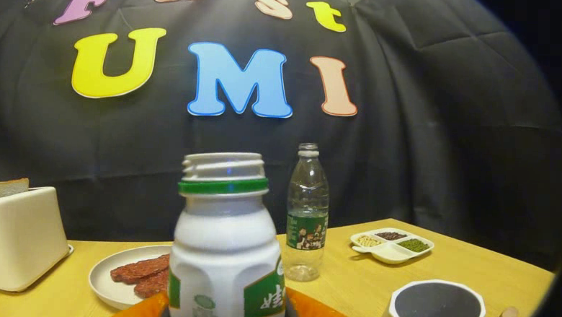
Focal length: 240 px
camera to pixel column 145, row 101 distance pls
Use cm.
Somewhere near 57.1 cm.
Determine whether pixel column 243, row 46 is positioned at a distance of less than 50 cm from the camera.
no
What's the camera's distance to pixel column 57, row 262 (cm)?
Roughly 21.1 cm from the viewpoint.
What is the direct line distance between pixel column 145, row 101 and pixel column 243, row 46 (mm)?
About 377 mm.
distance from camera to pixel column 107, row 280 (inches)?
The depth is 7.8 in.
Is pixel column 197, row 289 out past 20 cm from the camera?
no
